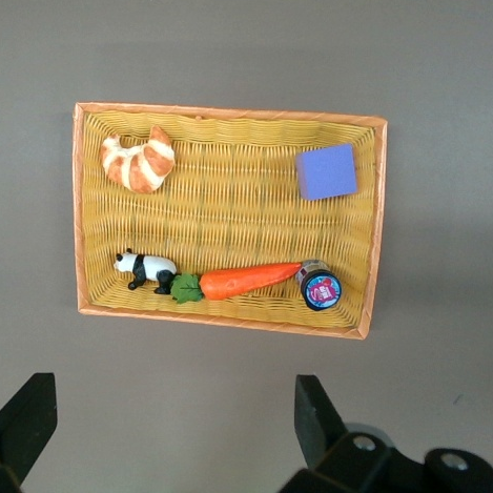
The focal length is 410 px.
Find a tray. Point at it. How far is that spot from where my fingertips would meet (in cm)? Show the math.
Where the fingertips would meet: pixel (175, 399), depth ≈ 16.4 cm
Tray: pixel (78, 220), depth ≈ 55.0 cm
Forward = object depth - fingertip depth = 55.0 - 16.4 = 38.6 cm
Right of the fingertips ≈ -15.5 cm
Down from the fingertips ≈ -9.6 cm
Total distance = √(forward² + right² + down²) = √(38.6² + (-15.5)² + (-9.6)²) = 42.7 cm
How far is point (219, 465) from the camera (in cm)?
64.7
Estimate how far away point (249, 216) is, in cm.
58.2
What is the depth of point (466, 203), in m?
0.56
